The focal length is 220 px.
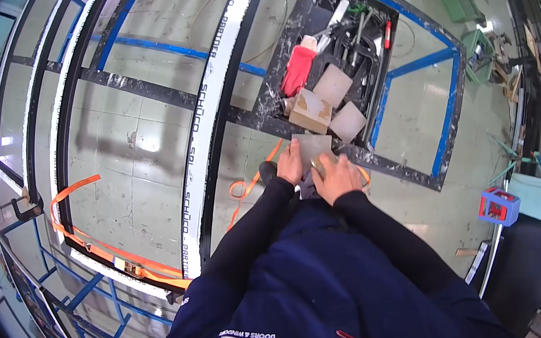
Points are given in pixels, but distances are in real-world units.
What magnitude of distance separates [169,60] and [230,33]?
1036 millimetres

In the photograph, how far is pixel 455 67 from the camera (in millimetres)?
560

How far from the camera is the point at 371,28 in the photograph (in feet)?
1.921

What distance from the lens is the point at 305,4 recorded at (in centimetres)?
50.3

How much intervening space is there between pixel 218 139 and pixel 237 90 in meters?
0.851

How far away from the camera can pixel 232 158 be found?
133.1 centimetres

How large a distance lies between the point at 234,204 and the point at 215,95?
996 millimetres

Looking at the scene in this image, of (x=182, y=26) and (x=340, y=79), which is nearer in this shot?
(x=340, y=79)

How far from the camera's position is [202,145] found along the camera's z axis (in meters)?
0.502

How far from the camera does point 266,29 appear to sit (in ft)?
3.961

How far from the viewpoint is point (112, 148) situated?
132.4 centimetres

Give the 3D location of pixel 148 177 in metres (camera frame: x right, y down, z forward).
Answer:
(-0.843, 0.066, 1.346)

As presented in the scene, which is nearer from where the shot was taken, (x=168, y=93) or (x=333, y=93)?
(x=168, y=93)

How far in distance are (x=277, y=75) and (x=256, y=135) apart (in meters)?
0.807

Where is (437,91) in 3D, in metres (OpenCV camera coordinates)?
(1.324, -0.619, 1.314)

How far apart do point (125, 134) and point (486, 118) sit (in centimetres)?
325.4

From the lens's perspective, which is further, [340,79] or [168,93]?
[340,79]

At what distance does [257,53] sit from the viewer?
1.180 m

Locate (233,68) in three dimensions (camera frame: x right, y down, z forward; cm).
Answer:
(-9.6, -24.2, 49.1)

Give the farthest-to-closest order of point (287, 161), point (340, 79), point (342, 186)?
point (340, 79), point (287, 161), point (342, 186)

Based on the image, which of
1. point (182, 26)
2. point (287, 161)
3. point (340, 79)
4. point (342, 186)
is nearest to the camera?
point (342, 186)

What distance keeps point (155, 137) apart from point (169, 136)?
4.40 inches

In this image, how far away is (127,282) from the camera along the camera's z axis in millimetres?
552
